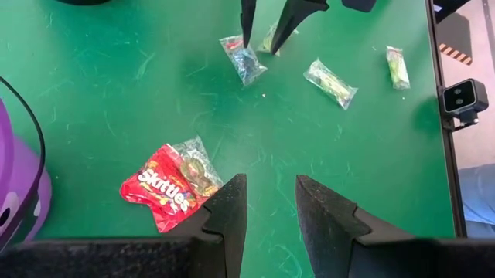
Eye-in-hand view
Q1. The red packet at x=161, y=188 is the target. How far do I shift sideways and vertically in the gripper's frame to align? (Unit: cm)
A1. left by 10 cm; down by 7 cm

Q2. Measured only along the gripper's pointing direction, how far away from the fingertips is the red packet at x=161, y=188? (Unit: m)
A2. approximately 0.11 m

